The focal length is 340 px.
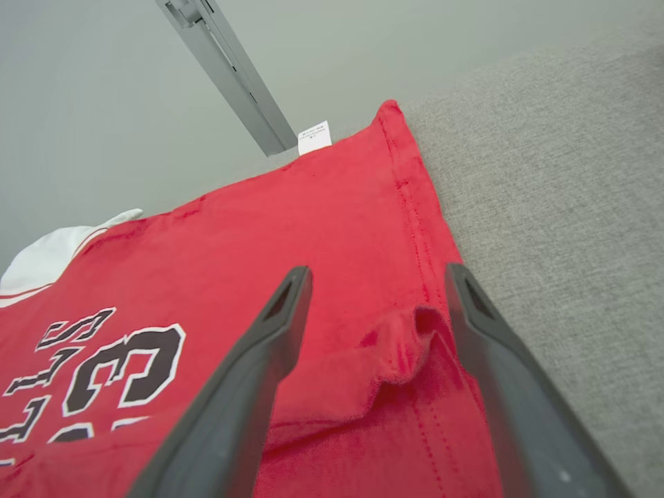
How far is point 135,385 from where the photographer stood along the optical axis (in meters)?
0.177

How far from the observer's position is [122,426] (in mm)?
157

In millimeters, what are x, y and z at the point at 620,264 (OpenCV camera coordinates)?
(100, 5, 108)

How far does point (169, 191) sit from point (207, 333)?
0.636 m

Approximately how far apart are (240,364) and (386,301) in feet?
0.257

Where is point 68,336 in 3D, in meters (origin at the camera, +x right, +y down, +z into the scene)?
(-0.177, 0.059, 0.242)

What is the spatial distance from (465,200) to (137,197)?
0.754 metres

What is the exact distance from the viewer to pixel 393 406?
0.359 ft

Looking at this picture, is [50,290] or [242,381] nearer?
[242,381]

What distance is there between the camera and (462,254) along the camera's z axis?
0.141m

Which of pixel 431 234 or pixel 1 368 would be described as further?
pixel 1 368

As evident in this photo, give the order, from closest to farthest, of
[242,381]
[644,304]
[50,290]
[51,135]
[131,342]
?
[242,381], [644,304], [131,342], [50,290], [51,135]

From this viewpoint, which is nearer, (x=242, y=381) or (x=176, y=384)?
(x=242, y=381)

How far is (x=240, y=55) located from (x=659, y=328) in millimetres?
600

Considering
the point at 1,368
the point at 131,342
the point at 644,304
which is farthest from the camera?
the point at 1,368

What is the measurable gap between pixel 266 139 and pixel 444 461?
0.621 meters

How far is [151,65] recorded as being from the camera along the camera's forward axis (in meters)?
0.556

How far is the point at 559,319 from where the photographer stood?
0.351 feet

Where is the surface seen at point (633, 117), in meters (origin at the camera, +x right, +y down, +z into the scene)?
(0.145, -0.064, 0.147)

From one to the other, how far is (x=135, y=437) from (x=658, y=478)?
0.590 ft

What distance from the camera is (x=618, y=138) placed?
0.469ft

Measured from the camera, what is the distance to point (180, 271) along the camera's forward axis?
23.2 centimetres

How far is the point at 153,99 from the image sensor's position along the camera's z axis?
595mm
